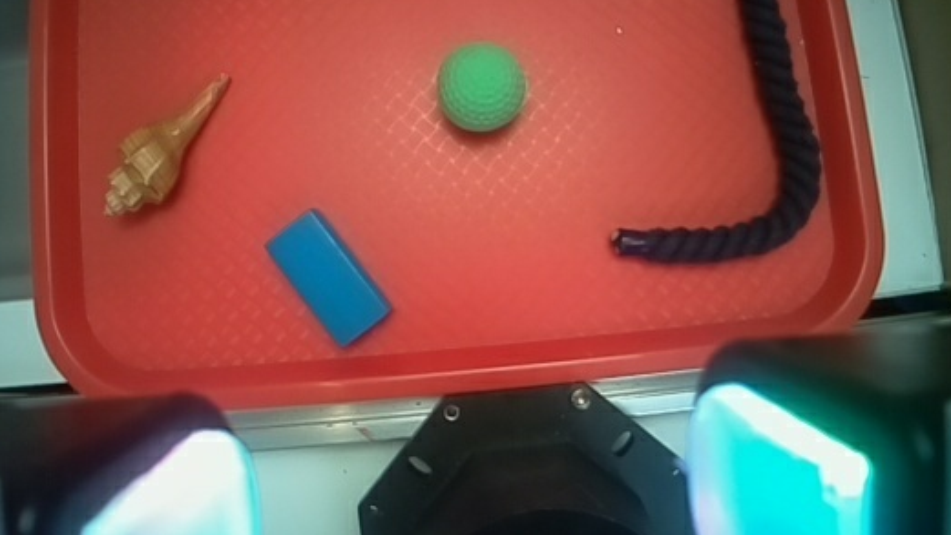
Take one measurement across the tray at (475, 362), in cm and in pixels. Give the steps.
Physical size ≈ 40.6 cm
Edge pixels: (31, 133), (854, 51)
Size in pixels = √((854 − 31)² + (133 − 51)²) = 827 px
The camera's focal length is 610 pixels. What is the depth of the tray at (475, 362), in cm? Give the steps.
Distance from the camera = focal length × physical size ÷ size in pixels = 610 × 40.6 ÷ 827 = 29.9 cm
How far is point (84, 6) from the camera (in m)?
0.299
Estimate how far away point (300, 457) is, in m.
0.284
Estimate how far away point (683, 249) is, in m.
0.287
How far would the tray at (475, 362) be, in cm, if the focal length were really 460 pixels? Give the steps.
Distance from the camera = focal length × physical size ÷ size in pixels = 460 × 40.6 ÷ 827 = 22.6 cm
